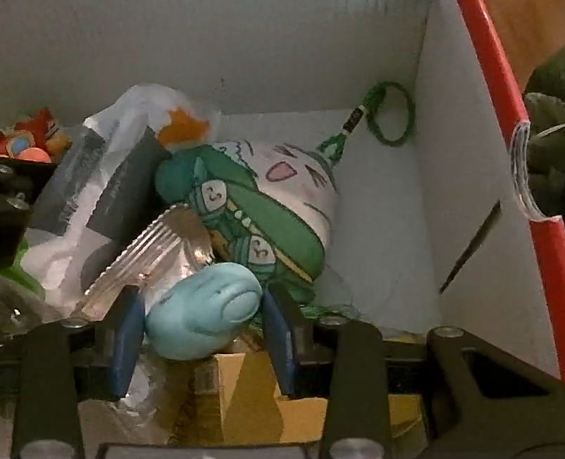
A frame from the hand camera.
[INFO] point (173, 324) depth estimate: 124 millimeters.
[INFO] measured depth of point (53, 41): 194 millimeters.
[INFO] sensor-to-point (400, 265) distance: 203 millimeters.
